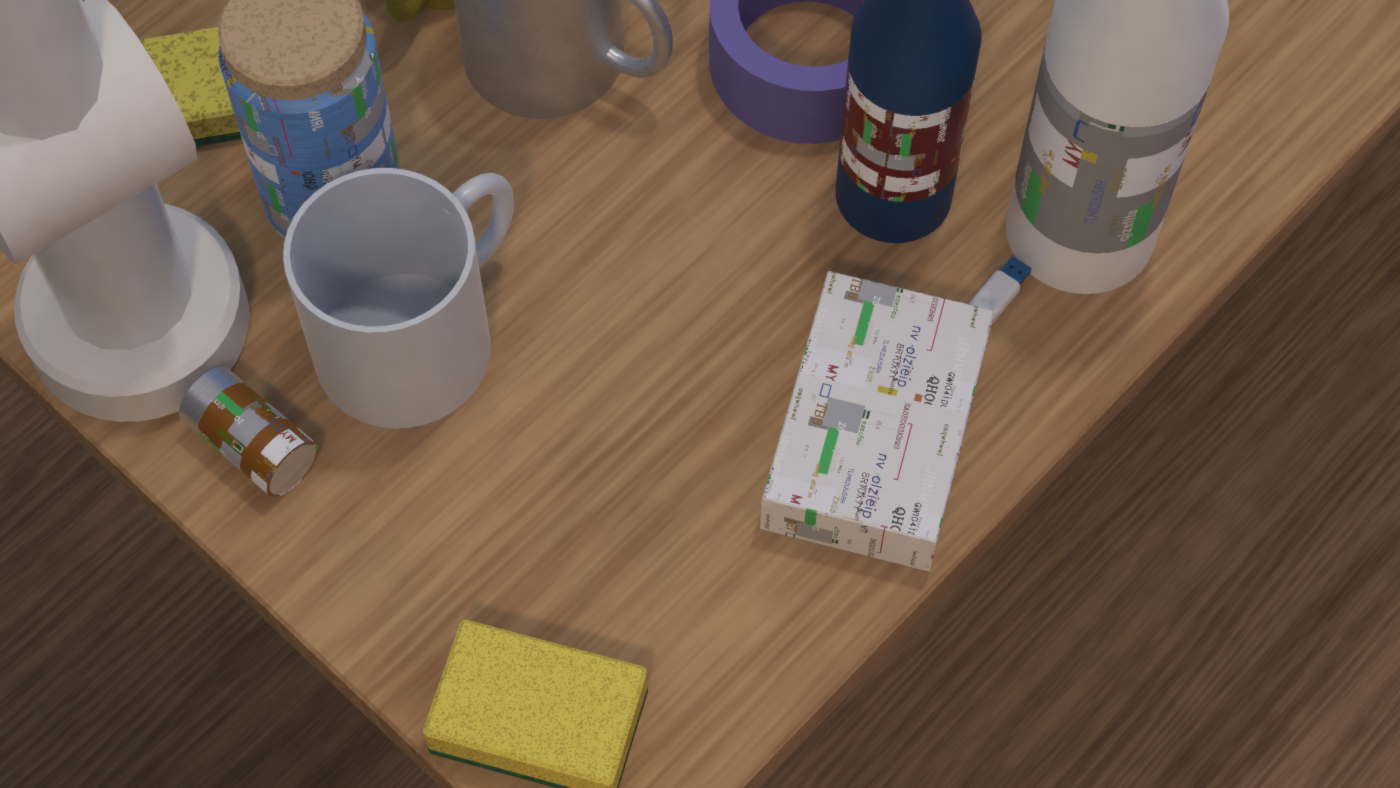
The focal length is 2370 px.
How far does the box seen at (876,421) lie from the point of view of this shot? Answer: approx. 1.113 m
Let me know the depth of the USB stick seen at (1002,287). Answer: approx. 1.176 m
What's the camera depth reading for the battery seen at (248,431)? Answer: approx. 1.113 m
